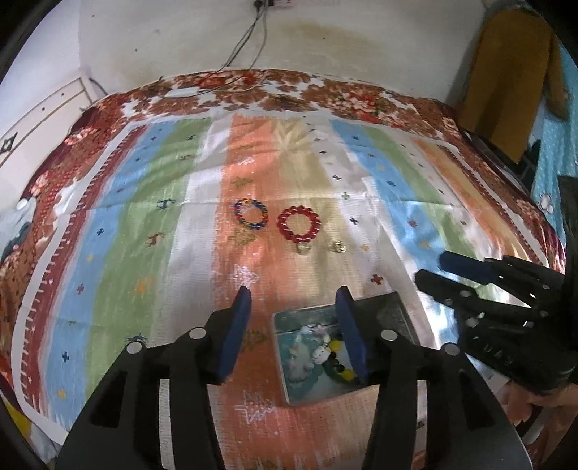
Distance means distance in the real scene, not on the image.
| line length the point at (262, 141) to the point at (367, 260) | 38.7 centimetres. |
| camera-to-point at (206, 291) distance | 26.2 centimetres. |
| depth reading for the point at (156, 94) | 65.8 centimetres. |
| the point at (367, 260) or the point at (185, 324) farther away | The point at (367, 260). |
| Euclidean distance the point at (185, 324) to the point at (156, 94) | 94.7 centimetres. |
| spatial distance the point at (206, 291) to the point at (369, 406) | 24.3 centimetres. |
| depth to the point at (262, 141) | 51.8 centimetres. |
